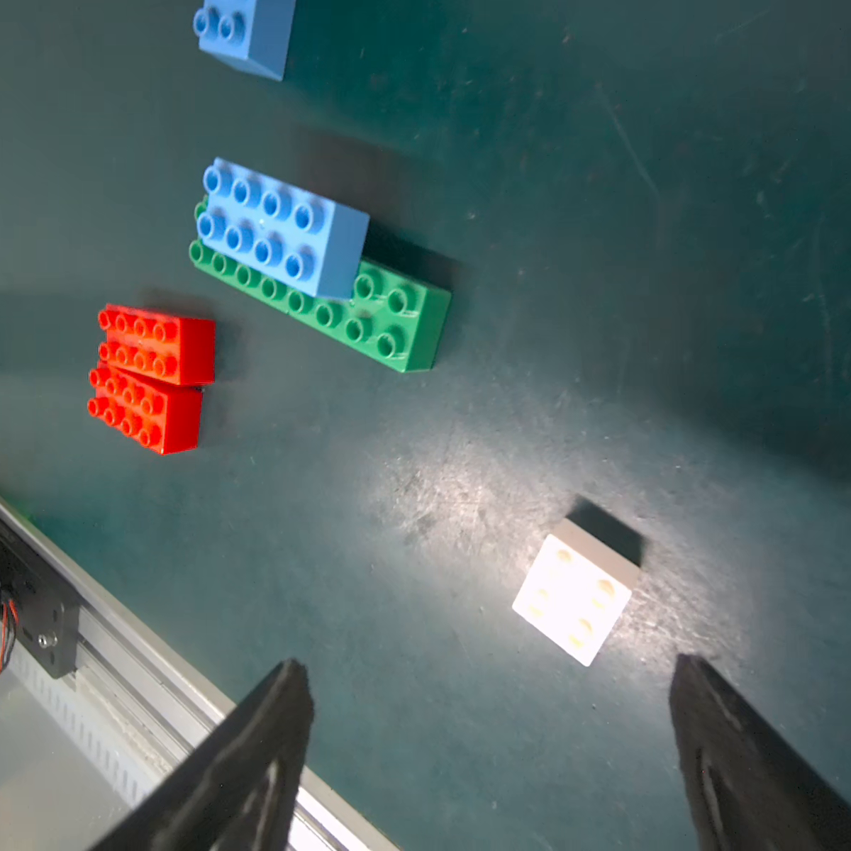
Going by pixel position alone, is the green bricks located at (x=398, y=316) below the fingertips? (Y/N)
N.
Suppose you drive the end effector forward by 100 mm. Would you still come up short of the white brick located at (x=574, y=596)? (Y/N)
N
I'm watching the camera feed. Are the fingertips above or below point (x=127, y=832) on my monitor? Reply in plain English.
The fingertips appear above point (x=127, y=832) in the image.
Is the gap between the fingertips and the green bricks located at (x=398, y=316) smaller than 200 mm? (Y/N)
Y
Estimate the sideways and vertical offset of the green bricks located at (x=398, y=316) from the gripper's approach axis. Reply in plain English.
It's 29 mm left and 40 mm up in the gripper's frame.
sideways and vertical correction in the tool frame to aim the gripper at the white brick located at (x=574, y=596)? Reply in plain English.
The alignment correction needed for the white brick located at (x=574, y=596) in the gripper's own frame is 35 mm right and 36 mm down.
